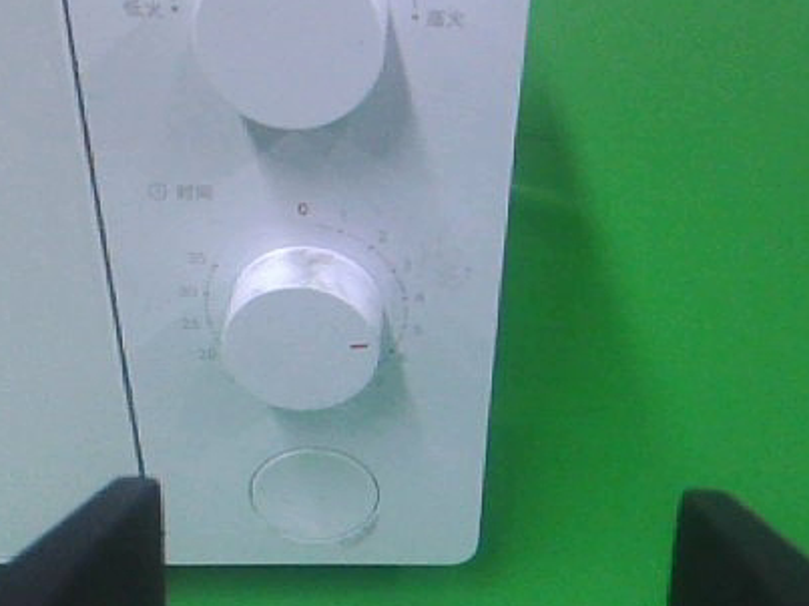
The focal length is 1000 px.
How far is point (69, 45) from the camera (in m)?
0.21
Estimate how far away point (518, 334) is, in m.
0.42
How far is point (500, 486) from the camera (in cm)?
34.2
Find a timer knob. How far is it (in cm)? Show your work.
Location: (306, 324)
Edge pixels: (303, 247), (303, 410)
Size in the image = 410 − 247 = 163 px
True size ≈ 3.9 cm
Depth = focal length × true size / size in the image = 1000 × 3.9 / 163 = 23.9 cm
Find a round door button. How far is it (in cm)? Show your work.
Location: (314, 496)
Edge pixels: (251, 496), (378, 496)
Size in the image = 378 − 251 = 127 px
True size ≈ 3.4 cm
Depth = focal length × true size / size in the image = 1000 × 3.4 / 127 = 26.8 cm
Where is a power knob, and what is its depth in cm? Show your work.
Location: (288, 25)
Edge pixels: (196, 18), (384, 29)
Size in the image = √((384 − 196)² + (29 − 18)²) = 188 px
True size ≈ 3.5 cm
Depth = focal length × true size / size in the image = 1000 × 3.5 / 188 = 18.6 cm
